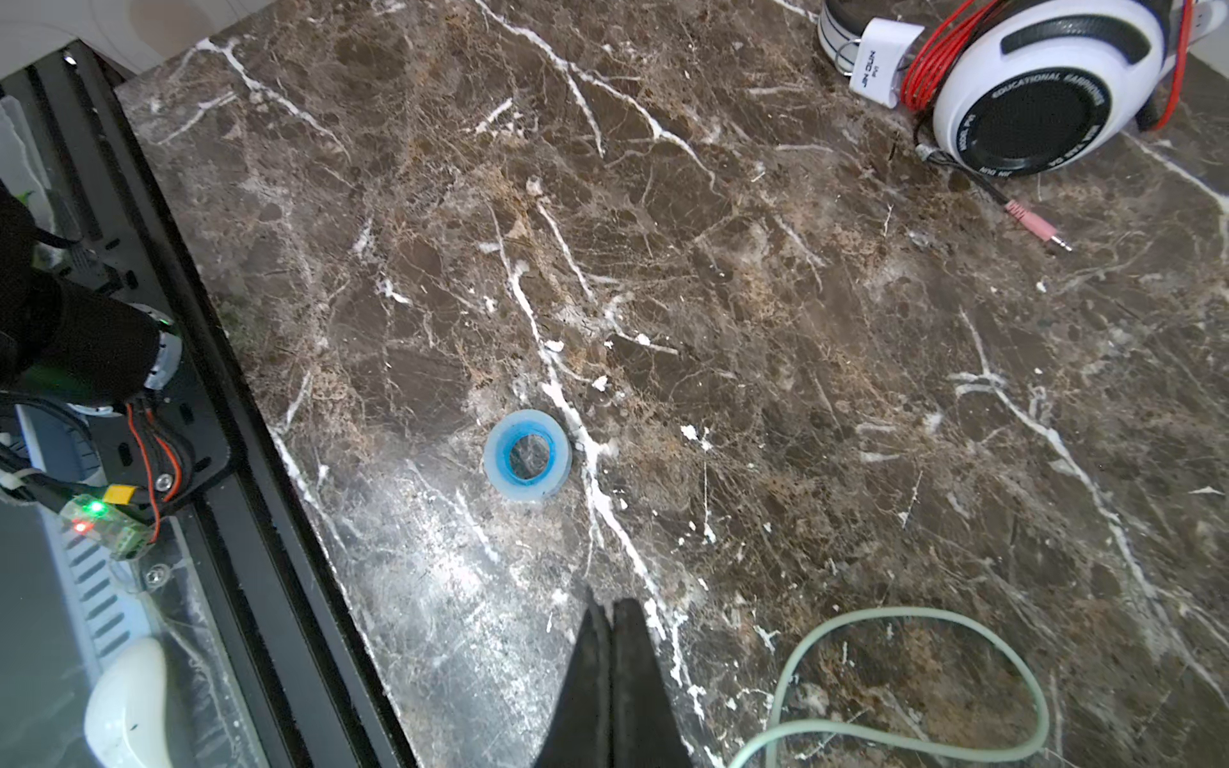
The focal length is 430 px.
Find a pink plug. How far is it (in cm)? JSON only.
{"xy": [1021, 214], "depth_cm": 29.2}
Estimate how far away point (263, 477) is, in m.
0.268
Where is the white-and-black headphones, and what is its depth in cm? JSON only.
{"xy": [1060, 68], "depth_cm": 22.9}
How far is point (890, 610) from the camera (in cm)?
23.6
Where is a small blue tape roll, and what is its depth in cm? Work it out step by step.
Position in the image: (518, 425)
Edge pixels: (484, 455), (571, 455)
Size in the image = 571 − 484 = 87 px
Actual size ≈ 5.0 cm
Distance from the camera = focal length × actual size ÷ size in the image = 430 × 5.0 ÷ 87 = 24.7 cm
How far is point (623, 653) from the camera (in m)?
0.076
